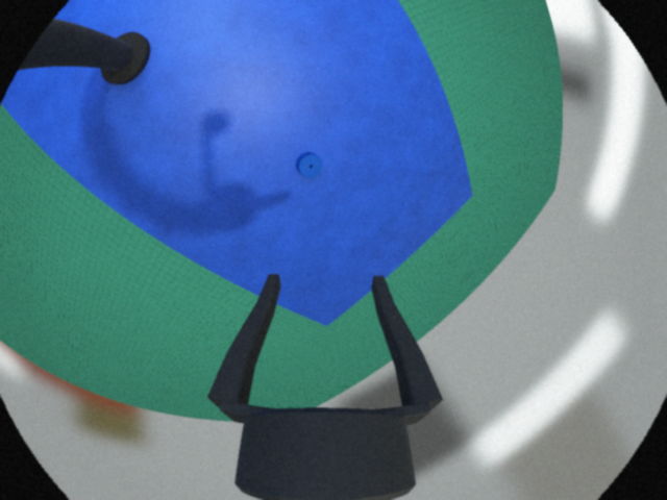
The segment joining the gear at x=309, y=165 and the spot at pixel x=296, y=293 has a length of 0.350 m.
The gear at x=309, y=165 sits 0.386 m from the camera.
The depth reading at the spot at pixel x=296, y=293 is 0.600 m.
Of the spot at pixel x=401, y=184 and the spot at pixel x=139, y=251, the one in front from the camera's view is the spot at pixel x=401, y=184.
